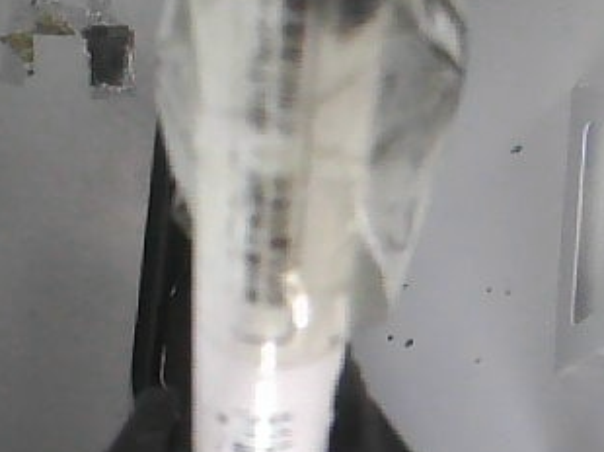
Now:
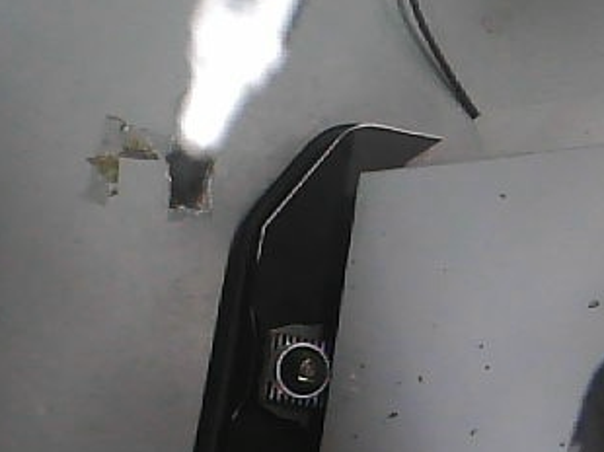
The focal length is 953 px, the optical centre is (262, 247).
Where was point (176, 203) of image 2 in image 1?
[98, 81]
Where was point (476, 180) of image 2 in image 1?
hidden
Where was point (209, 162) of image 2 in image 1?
[128, 36]
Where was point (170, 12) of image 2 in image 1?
out of view
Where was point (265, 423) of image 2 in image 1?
hidden
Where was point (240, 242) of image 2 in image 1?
hidden
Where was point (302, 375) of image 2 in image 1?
hidden
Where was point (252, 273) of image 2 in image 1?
hidden
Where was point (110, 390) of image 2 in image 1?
[45, 275]
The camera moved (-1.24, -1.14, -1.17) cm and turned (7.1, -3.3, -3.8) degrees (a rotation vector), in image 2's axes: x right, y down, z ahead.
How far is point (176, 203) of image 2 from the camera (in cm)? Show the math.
Match in image 1: (98, 81)
Lens distortion: small
With the camera's turn undone = (98, 81) rotated by (-7.1, 3.3, 3.8) degrees = (163, 193)
Shift in x = 163 - 176 = -13 px
Pixels from centre = 163 - 262 = -99 px
Depth = (focal length × move right - pixels from centre × move ahead) / shift = (953 × (-1.24) - (-99) × (-1.17)) / (-13) = (-1181.72 - 115.83) / (-13) = -1297.55 / (-13) = 99.8 cm
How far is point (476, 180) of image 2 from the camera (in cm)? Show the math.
Match in image 1: hidden, so can't triangulate
Estimated depth ≈ 71.1 cm
